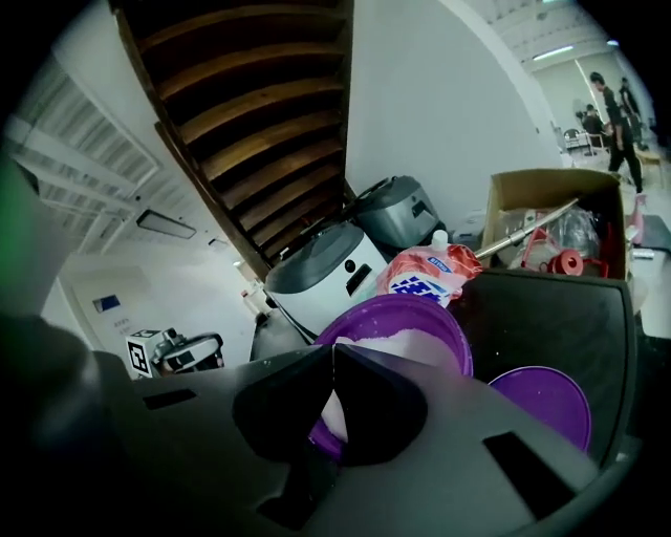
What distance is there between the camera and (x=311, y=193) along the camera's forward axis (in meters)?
1.63

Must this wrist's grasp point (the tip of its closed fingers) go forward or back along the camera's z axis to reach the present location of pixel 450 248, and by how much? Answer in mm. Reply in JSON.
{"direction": "forward", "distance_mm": 105}

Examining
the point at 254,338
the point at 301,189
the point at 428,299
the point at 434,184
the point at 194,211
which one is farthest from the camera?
the point at 254,338

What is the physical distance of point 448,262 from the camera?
226mm

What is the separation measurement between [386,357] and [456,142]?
1267 mm

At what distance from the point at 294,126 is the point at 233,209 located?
30.62 inches

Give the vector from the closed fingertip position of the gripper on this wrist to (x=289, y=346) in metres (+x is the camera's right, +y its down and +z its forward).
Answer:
(-0.641, 1.109, 2.039)

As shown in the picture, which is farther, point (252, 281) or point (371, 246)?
point (252, 281)

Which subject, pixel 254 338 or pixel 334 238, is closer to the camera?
pixel 334 238

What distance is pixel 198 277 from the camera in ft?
8.65

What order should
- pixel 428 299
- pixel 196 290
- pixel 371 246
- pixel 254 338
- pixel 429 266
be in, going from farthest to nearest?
pixel 254 338 → pixel 196 290 → pixel 371 246 → pixel 429 266 → pixel 428 299

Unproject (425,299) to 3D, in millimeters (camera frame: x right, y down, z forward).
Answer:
(97, 34, 153)

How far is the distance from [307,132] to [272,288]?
1.18m

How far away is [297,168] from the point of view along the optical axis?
3.898 ft

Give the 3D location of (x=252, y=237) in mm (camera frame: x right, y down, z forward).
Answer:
(-805, -298, 1443)

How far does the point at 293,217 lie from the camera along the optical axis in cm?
164.3

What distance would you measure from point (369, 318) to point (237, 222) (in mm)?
1363

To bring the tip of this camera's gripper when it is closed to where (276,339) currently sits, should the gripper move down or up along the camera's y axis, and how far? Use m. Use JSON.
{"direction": "down", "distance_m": 1.253}

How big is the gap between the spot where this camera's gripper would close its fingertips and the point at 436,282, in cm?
22.8

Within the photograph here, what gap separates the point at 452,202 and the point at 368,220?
0.69 metres

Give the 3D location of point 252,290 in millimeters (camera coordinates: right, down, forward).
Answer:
(-2508, 682, 4516)

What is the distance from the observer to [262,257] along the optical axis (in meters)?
1.64

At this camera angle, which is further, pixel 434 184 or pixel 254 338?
pixel 254 338

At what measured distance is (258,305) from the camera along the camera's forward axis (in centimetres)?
434.2

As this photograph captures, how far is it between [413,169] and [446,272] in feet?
3.94

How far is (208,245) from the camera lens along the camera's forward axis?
10.771 ft

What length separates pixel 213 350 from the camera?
0.20m
